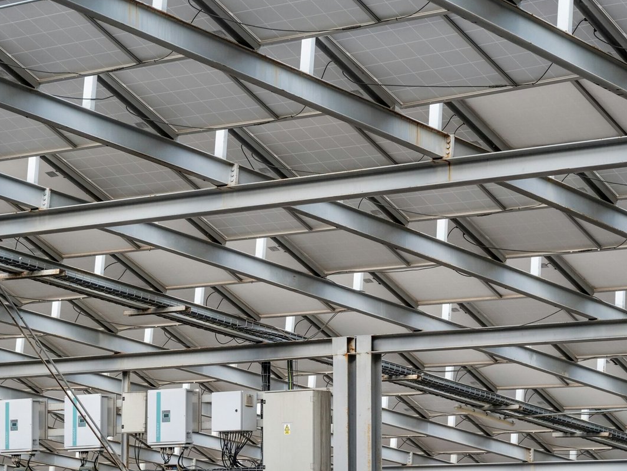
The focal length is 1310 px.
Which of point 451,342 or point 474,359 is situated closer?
point 451,342

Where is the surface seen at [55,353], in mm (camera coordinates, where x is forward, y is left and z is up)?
(30793, 6104, -2788)

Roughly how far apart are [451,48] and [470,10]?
257 cm

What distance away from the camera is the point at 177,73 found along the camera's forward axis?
17221 mm

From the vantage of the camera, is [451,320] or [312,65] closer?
[312,65]

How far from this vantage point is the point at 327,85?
53.5ft

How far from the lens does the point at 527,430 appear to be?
38134 mm

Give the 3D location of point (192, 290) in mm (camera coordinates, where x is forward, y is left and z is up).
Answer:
(26175, 2434, -1111)

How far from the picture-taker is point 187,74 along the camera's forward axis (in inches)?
679

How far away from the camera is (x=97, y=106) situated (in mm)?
18065

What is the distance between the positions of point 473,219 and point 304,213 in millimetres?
3556

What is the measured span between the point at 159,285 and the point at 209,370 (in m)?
6.16

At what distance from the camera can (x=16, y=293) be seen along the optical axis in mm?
26721

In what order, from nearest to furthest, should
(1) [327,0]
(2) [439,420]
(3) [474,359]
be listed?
1. (1) [327,0]
2. (3) [474,359]
3. (2) [439,420]

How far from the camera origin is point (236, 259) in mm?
23134

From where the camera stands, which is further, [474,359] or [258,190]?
[474,359]

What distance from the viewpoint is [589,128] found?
18.1 m

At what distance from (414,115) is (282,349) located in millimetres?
8506

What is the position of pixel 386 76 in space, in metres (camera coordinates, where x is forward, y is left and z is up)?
(17.04, -0.95, 2.07)

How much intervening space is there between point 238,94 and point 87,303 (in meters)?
11.1

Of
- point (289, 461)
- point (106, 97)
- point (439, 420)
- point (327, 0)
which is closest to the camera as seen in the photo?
point (327, 0)

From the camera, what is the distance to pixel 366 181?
17.6 meters

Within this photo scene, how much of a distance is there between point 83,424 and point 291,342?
5708 mm
